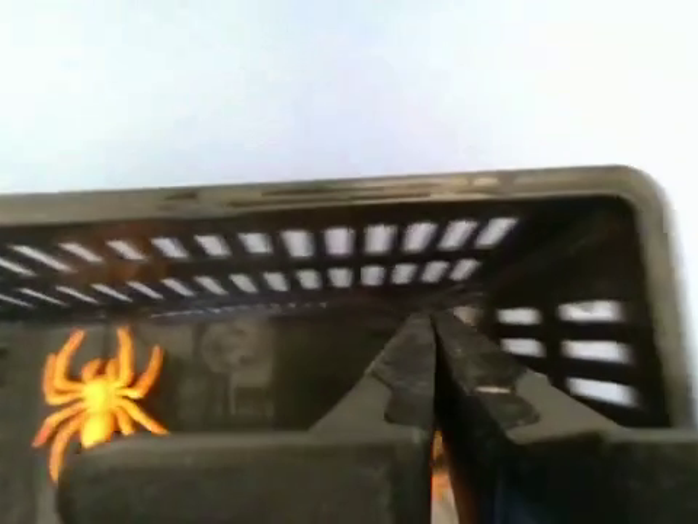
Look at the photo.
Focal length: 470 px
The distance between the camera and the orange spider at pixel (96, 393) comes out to 11 centimeters.
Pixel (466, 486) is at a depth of 8 centimeters.
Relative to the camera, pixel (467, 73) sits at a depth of 13 centimeters.
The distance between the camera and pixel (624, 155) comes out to 13 centimeters.
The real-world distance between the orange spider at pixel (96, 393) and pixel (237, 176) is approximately 6 centimeters.
